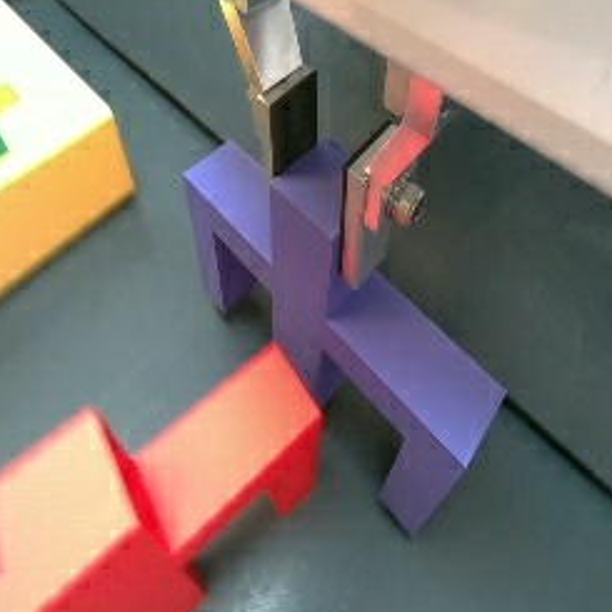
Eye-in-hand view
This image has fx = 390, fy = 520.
Guess how far point (138, 83) is from the lens. A rough figure will do. Answer in a sentence.

The distance from the camera to point (138, 83) is 36 cm.

What's the depth to point (455, 293)? A rough figure will do. Answer in a sentence.

Relative to the camera, point (455, 293) sits at a depth of 23 cm.

Please determine whether point (540, 111) is closer to the camera than point (423, 488).

yep

Point (390, 138) is it farther from camera than point (161, 136)?

nope

Quick one: depth of point (563, 261)? A rough figure will do. Answer in a sentence.

From where the picture was taken, point (563, 261) is about 20 cm away.

